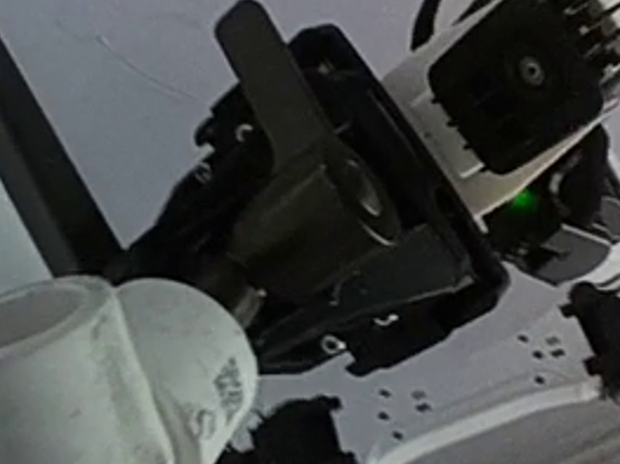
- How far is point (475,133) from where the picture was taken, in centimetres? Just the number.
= 20.5
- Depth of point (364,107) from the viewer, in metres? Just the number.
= 0.230
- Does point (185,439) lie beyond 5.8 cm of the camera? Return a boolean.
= true
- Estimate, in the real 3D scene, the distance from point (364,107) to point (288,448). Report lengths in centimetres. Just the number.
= 40.1
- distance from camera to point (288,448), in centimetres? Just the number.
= 57.9
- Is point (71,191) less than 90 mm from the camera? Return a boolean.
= false
